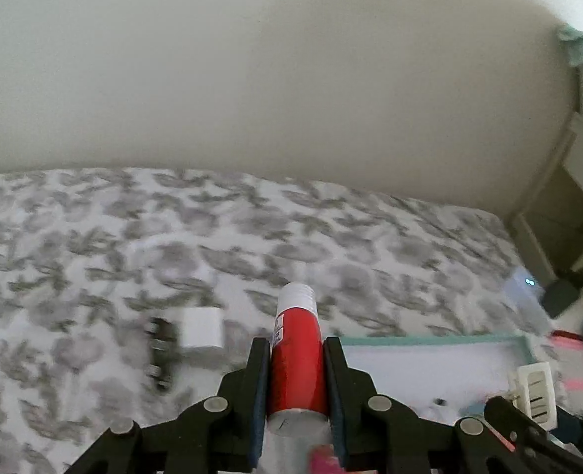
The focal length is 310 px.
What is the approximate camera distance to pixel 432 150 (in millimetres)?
482

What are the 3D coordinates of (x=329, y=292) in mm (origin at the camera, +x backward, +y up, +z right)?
(-342, -63, 43)

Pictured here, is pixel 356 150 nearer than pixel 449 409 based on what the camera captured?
No

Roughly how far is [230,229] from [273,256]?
7.7 centimetres

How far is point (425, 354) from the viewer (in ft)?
0.969

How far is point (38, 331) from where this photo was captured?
249 mm

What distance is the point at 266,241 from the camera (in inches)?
15.22

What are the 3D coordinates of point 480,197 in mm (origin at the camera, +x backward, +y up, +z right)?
(-538, 90, 384)

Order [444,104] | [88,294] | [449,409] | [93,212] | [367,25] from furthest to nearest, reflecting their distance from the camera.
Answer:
[444,104]
[93,212]
[367,25]
[88,294]
[449,409]

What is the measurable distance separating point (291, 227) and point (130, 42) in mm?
391

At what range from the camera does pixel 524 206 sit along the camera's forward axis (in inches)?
20.79

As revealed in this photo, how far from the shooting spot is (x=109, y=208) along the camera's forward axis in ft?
1.306

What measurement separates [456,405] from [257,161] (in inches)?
18.00

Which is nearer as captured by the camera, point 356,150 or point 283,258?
point 283,258

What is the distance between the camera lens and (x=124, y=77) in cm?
39.5

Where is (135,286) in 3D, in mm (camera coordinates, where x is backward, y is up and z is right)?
(-314, -52, -178)

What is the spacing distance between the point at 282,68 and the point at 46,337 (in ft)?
1.537

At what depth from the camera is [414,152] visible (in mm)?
486

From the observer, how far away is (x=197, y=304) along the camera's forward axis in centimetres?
31.1

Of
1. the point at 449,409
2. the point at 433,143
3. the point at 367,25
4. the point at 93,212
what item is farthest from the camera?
the point at 433,143

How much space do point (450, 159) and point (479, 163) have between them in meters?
0.067

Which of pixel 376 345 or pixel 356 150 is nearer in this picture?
pixel 376 345

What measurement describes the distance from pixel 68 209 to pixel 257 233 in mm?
309
